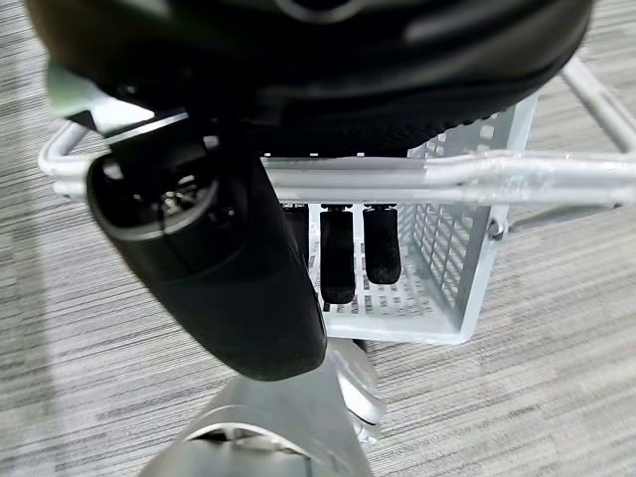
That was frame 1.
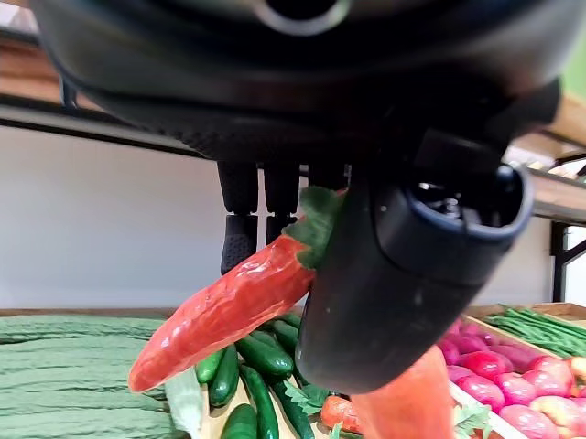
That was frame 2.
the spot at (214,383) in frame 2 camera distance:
366 mm
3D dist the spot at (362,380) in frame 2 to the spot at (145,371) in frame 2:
78 mm
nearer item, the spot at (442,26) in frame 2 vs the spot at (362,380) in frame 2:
The spot at (442,26) in frame 2
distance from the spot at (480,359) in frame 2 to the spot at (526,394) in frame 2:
104 mm
